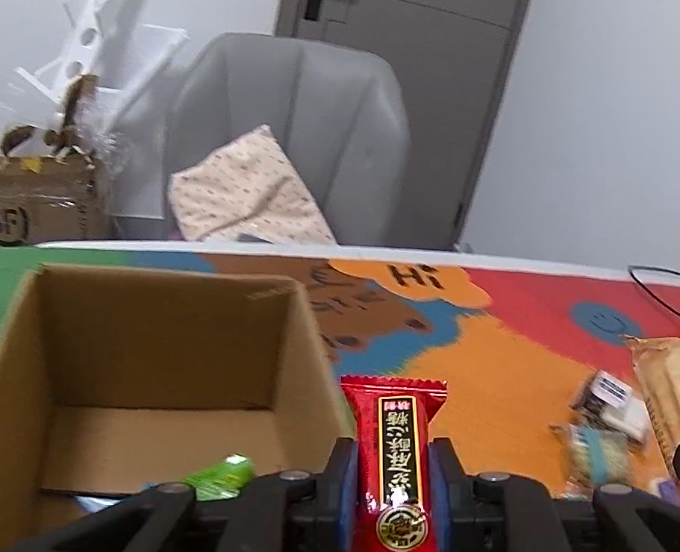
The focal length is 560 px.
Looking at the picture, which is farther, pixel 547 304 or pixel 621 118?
pixel 621 118

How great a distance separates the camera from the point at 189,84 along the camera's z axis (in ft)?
3.272

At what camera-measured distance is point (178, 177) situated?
0.992 metres

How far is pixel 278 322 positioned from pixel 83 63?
164.5cm

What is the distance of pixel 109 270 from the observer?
289 millimetres

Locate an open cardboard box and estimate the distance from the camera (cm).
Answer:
(28, 335), 26.2 cm

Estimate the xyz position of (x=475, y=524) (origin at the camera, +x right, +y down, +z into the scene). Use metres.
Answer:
(0.025, 0.046, 0.093)

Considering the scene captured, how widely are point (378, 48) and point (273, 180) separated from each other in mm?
1054

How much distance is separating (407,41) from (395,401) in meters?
1.948

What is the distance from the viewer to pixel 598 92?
4.712 ft

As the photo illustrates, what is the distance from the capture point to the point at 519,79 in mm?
1886

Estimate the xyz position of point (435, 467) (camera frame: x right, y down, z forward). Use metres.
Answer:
(0.022, 0.044, 0.121)

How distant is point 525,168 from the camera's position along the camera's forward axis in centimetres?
181.0

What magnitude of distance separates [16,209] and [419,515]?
5.904 feet

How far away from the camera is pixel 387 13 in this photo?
5.910 ft

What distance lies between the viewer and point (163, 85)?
1.749 m

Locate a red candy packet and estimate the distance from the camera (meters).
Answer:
(398, 470), 0.127 meters

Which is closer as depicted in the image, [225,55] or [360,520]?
[360,520]

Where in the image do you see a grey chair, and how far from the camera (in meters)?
[289, 133], 1.110 meters

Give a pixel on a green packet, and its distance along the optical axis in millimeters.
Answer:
(222, 477), 270 millimeters

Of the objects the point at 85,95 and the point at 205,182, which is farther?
the point at 85,95
